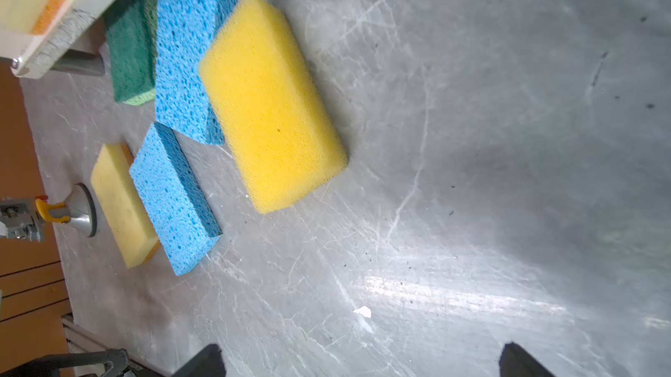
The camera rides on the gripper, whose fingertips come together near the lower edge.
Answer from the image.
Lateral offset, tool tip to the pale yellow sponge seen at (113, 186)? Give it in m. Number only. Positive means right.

-0.265

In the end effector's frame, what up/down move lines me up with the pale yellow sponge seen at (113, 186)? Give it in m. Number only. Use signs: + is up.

-0.039

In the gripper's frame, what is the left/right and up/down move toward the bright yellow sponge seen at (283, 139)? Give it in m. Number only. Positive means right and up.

[-0.044, 0.042]

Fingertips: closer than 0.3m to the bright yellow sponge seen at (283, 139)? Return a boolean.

true

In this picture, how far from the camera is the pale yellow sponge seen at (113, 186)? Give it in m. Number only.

0.304

